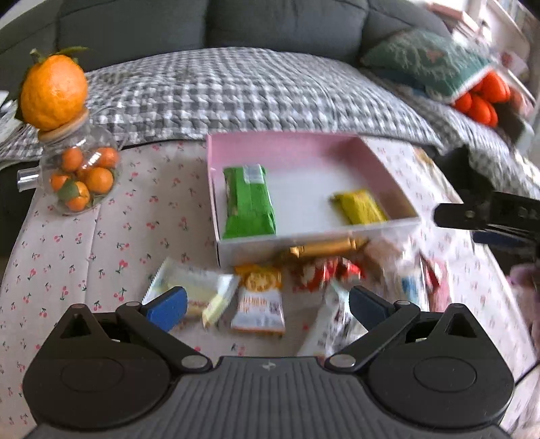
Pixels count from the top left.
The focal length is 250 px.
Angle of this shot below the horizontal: 49 degrees
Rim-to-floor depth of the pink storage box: 4.7 cm
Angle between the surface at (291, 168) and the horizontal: 1 degree
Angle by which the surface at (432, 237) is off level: 0 degrees
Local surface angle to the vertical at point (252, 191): 86 degrees
